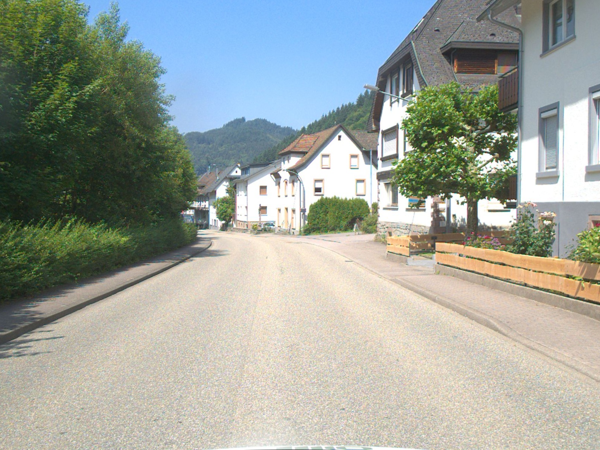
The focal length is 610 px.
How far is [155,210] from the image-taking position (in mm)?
44982

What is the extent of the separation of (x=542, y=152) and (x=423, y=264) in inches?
244

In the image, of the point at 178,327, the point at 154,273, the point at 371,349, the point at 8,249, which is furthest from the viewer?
the point at 154,273

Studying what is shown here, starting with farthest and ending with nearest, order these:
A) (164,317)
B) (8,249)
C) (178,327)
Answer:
(8,249), (164,317), (178,327)

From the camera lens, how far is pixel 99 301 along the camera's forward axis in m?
13.0

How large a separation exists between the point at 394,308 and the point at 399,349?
3.61 m

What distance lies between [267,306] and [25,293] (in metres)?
5.64

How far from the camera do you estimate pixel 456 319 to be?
32.9 feet

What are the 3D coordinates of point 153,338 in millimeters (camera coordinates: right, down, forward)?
(-2023, 1485, 8328)

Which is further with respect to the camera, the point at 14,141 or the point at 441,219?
the point at 441,219

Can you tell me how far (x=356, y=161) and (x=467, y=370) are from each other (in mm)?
63693

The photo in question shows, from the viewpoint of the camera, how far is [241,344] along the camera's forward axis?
7.73m

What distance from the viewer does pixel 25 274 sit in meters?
12.1

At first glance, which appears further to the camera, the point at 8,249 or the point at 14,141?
the point at 14,141

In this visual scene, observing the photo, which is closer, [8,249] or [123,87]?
[8,249]

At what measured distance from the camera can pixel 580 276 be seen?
964 cm

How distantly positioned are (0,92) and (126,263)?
6.81m

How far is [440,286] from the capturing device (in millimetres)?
13901

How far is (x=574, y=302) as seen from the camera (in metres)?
9.88

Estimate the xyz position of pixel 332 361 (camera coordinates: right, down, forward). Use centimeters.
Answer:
(37, 147, 684)

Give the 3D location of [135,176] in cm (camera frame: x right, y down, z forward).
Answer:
(-741, -207, 2715)

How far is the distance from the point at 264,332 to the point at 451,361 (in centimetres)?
273

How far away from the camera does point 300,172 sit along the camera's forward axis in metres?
67.7
